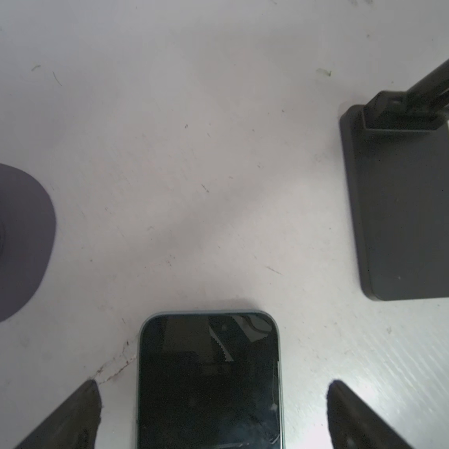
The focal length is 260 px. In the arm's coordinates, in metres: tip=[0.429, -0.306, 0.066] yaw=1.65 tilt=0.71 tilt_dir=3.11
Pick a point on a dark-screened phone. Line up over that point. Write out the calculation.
Dark-screened phone: at (209, 385)
Going straight down, the gripper lands at: (193, 361)
Offset right in the image ≈ 0.007 m
Offset up in the image ≈ -0.011 m
Image right, in the arm's axes = (cos(yaw), sin(yaw)) = (cos(1.65), sin(1.65)) = (-0.079, 0.997)
Image up, in the arm's axes = (-sin(yaw), cos(yaw)) = (-0.997, -0.079)
Move = offset right · image right + offset up · image up = 0.007 · (-0.079, 0.997) + (-0.011) · (-0.997, -0.079) = (0.010, 0.008) m
New position = tip + move = (0.429, -0.306) + (0.010, 0.008) = (0.439, -0.298) m
Distance to move = √(0.010² + 0.008²) = 0.013 m
Lined up before the move (within 0.02 m)? 0.013 < 0.02, so yes
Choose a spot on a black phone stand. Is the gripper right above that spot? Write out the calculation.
Black phone stand: at (406, 206)
Going straight down, the gripper lands at: (193, 361)
Offset right in the image ≈ 0.131 m
Offset up in the image ≈ 0.082 m
Image right, in the arm's axes = (cos(yaw), sin(yaw)) = (cos(1.65), sin(1.65)) = (-0.079, 0.997)
Image up, in the arm's axes = (-sin(yaw), cos(yaw)) = (-0.997, -0.079)
Move = offset right · image right + offset up · image up = 0.131 · (-0.079, 0.997) + 0.082 · (-0.997, -0.079) = (-0.092, 0.124) m
New position = tip + move = (0.429, -0.306) + (-0.092, 0.124) = (0.337, -0.182) m
Distance to move = √((-0.092)² + 0.124²) = 0.154 m
Lined up (within 0.02 m)? 0.154 ≥ 0.02, so no
